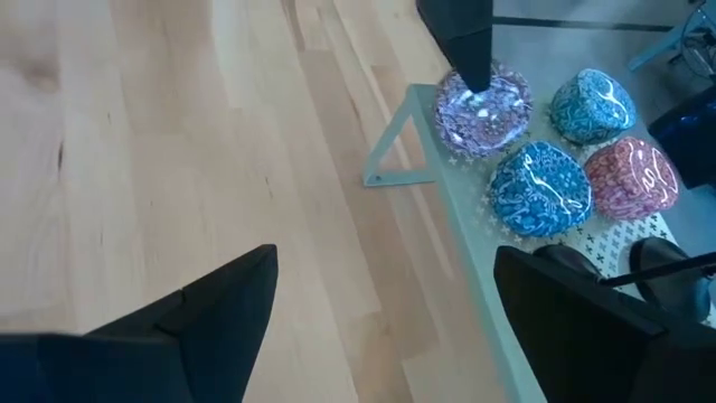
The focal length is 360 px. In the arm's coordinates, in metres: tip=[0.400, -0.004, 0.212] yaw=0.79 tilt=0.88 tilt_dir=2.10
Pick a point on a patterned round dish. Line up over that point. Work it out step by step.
Patterned round dish: pixel (481, 119)
Spot straight below the gripper: (285, 341)
Offset right in the picture: about 0.096 m
Offset up in the picture: about 0.128 m
Picture right, in the arm's axes = (cos(yaw), sin(yaw)) = (cos(0.79), sin(0.79)) = (0.704, 0.710)
Picture up, in the arm's axes = (-sin(yaw), cos(yaw)) = (-0.710, 0.704)
Move = offset right * picture right + offset up * picture up = 0.096 * (0.704, 0.710) + 0.128 * (-0.710, 0.704) = (-0.023, 0.158) m
Target = tip + move = (0.400, -0.004) + (-0.023, 0.158) = (0.377, 0.154) m
Length of the move = sqrt((-0.023)^2 + 0.158^2) = 0.160 m
Lined up to begin with (within 0.02 m)? 0.160 >= 0.02, so no
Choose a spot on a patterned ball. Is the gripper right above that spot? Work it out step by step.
Patterned ball: pixel (540, 189)
Spot straight below the gripper: (285, 341)
Offset right in the picture: about 0.128 m
Offset up in the picture: about 0.078 m
Picture right, in the arm's axes = (cos(yaw), sin(yaw)) = (cos(0.79), sin(0.79)) = (0.704, 0.710)
Picture up, in the arm's axes = (-sin(yaw), cos(yaw)) = (-0.710, 0.704)
Move = offset right * picture right + offset up * picture up = 0.128 * (0.704, 0.710) + 0.078 * (-0.710, 0.704) = (0.035, 0.146) m
Target = tip + move = (0.400, -0.004) + (0.035, 0.146) = (0.435, 0.142) m
Length of the move = sqrt(0.035^2 + 0.146^2) = 0.150 m
Lined up (within 0.02 m)? 0.150 >= 0.02, so no
